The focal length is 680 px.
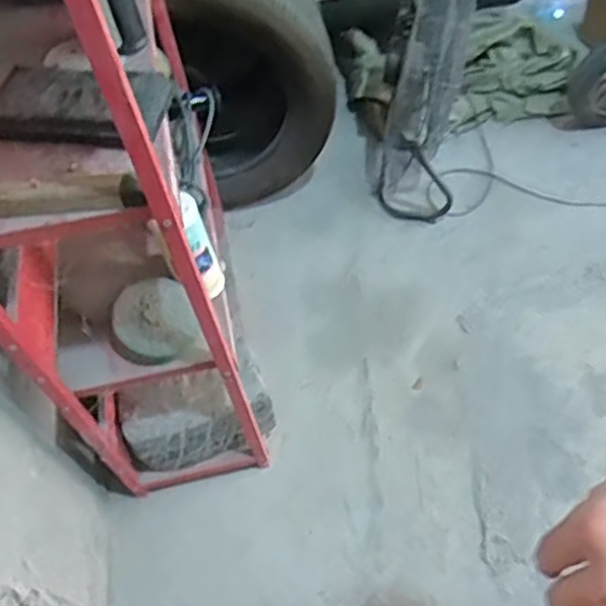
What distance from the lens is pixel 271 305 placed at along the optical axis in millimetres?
1715

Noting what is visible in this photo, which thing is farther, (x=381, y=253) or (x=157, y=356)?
(x=381, y=253)

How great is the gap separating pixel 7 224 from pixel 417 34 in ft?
3.783

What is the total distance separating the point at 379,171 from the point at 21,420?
117.4cm

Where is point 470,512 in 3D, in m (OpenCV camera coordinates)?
(0.354, 0.446, 1.380)

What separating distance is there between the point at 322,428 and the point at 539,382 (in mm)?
522

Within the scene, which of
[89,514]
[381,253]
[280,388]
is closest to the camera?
[89,514]

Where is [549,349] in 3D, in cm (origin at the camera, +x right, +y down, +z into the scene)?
(59.7, 11.1, 158.3)

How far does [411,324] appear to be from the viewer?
1.652 metres

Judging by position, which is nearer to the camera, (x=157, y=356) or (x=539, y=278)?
(x=157, y=356)

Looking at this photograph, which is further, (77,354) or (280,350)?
(280,350)

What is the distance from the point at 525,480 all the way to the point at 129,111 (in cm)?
110.3

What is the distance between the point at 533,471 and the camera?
1424 millimetres

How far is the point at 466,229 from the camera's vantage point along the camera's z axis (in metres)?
1.833

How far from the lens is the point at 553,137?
196.6 cm

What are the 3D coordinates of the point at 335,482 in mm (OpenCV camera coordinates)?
(70, 393, 1458)

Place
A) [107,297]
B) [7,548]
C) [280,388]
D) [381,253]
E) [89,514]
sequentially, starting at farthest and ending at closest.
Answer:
[381,253] > [280,388] > [89,514] > [107,297] > [7,548]

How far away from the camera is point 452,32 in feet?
5.348

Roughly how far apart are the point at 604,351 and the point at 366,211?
2.413 ft

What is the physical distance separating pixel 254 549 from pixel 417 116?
1.154m

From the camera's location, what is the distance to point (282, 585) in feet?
4.458

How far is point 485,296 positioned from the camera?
1.690 meters

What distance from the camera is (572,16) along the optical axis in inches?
92.01
